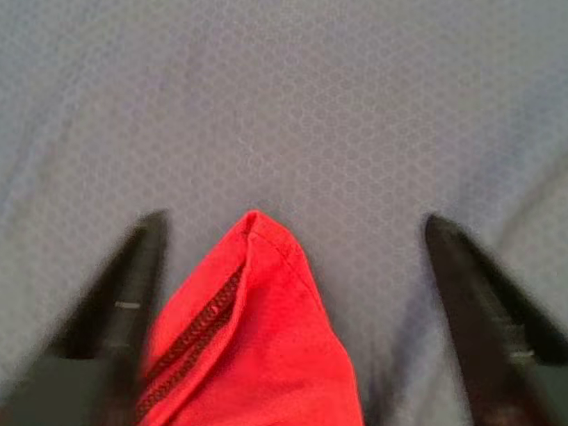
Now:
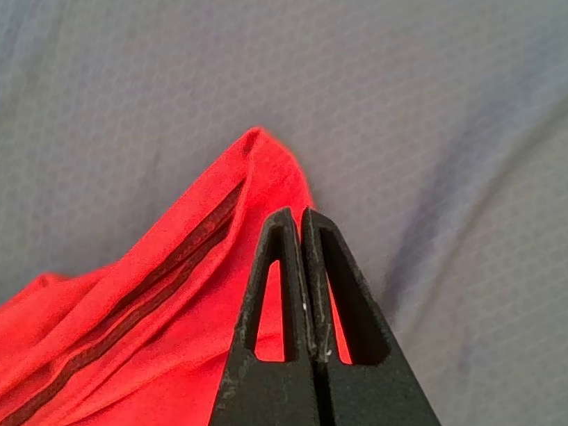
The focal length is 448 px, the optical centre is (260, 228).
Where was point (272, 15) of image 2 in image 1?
[265, 102]
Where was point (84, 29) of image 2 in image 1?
[91, 129]
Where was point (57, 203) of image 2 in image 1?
[70, 294]
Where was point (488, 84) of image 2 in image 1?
[479, 149]
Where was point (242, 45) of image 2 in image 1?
[238, 131]
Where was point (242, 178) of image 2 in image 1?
[243, 261]
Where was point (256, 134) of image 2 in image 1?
[255, 215]
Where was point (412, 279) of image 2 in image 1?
[420, 350]
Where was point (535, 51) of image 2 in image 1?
[523, 114]
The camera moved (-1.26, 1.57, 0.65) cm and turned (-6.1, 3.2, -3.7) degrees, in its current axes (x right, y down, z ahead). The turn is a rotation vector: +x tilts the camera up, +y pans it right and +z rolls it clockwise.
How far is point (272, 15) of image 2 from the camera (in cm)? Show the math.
Match in image 1: (265, 102)
Lens distortion: small
Corrected for the turn = (265, 102) rotated by (6.1, -3.2, 3.7) degrees = (250, 48)
Shift in y = 48 − 15 = 33 px
Pixels from centre = 48 − 228 = -180 px
Depth = (focal length × move down − pixels from centre × move ahead) / shift = (448 × 1.57 − (-180) × 0.65) / 33 = (703.36 − (-117)) / 33 = 820.36 / 33 = 24.9 cm
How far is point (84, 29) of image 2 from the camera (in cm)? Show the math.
Match in image 1: (91, 129)
Lens distortion: small
Corrected for the turn = (91, 129) rotated by (6.1, -3.2, 3.7) degrees = (65, 62)
Shift in y = 62 − 29 = 33 px
Pixels from centre = 62 − 228 = -166 px
Depth = (focal length × move down − pixels from centre × move ahead) / shift = (448 × 1.57 − (-166) × 0.65) / 33 = (703.36 − (-107.9)) / 33 = 811.26 / 33 = 24.6 cm
